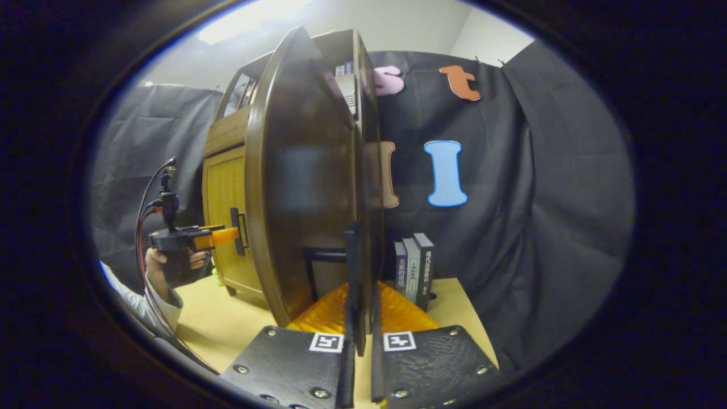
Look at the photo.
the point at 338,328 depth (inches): 2.9
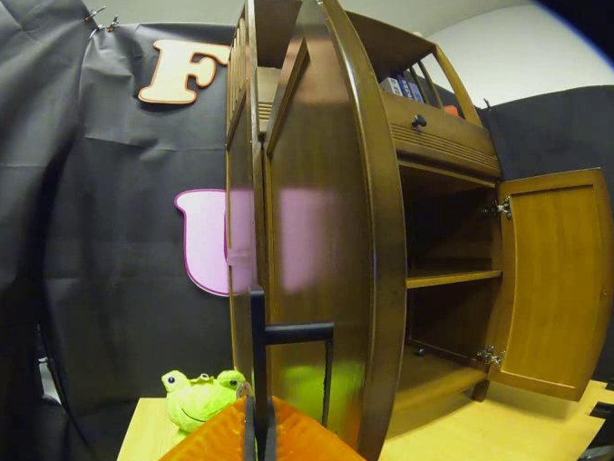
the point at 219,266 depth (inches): 28.7
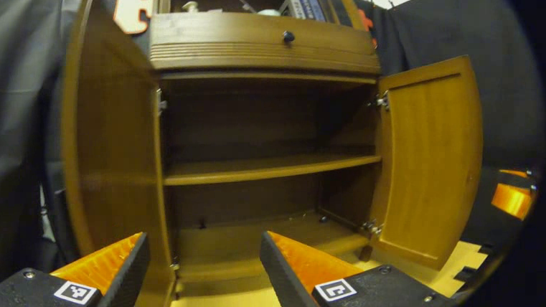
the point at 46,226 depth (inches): 17.4
